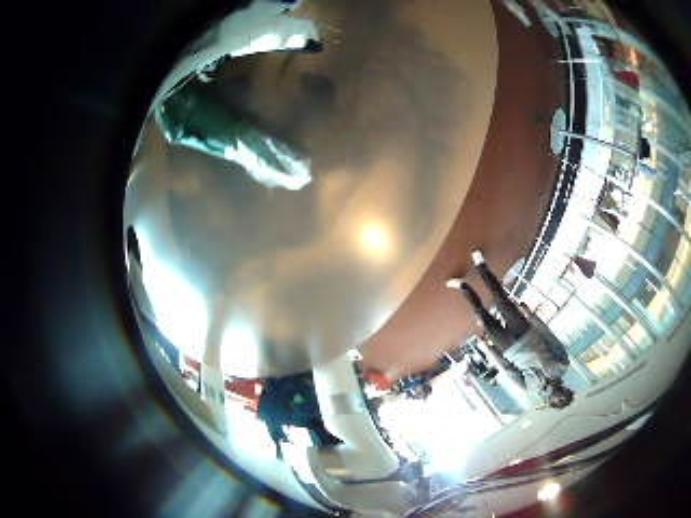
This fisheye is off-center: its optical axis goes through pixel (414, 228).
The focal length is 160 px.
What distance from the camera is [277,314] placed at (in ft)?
0.342

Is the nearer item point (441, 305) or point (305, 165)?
point (305, 165)

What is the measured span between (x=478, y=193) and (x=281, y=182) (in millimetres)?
1343

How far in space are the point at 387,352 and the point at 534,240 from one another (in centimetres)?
296.1

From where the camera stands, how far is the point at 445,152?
0.342ft

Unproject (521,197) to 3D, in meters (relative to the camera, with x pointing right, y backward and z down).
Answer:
(1.184, -1.583, -0.340)

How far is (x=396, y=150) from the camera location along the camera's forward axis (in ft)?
0.295

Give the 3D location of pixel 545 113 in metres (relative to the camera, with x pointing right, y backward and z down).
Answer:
(1.376, -1.157, -1.214)

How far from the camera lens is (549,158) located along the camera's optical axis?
153.4 centimetres

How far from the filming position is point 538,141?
130.3cm

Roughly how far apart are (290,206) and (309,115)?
5.2 centimetres

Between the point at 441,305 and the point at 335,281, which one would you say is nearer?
the point at 335,281

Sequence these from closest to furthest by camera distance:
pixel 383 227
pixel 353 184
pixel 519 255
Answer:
pixel 353 184, pixel 383 227, pixel 519 255

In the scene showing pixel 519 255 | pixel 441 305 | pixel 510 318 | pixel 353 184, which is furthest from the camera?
pixel 519 255

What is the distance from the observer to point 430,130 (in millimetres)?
92

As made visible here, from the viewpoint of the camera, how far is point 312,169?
7.6 centimetres

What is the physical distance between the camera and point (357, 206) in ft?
0.321

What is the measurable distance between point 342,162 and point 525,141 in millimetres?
1758

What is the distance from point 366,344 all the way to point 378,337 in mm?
184

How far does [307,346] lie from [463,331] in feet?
11.731

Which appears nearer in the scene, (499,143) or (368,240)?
(368,240)

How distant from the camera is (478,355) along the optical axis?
3.427 meters

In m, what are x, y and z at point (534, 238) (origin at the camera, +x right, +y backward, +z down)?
(2.011, -2.338, 0.176)
